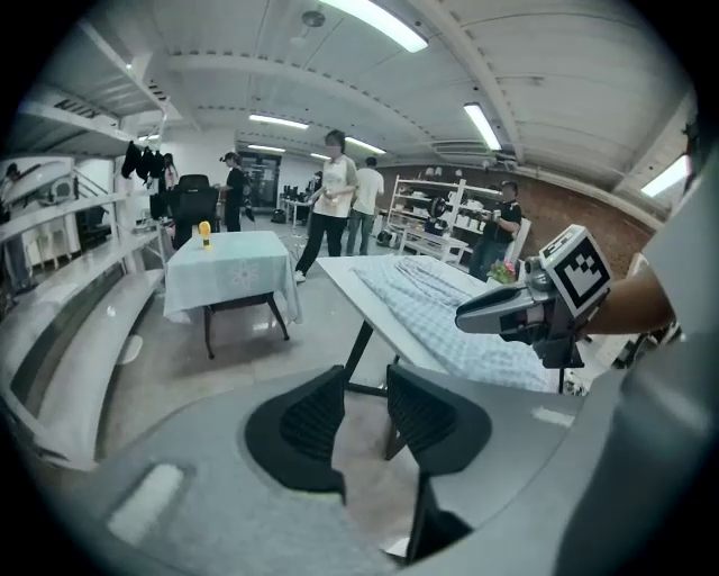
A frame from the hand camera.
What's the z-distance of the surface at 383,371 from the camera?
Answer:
about 1.03 metres
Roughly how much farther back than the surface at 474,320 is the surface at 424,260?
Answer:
about 0.68 metres
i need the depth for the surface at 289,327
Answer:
about 1.26 metres
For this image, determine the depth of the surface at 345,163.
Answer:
about 1.50 metres
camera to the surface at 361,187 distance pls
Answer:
about 2.66 metres
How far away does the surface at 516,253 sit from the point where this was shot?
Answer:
about 2.46 metres
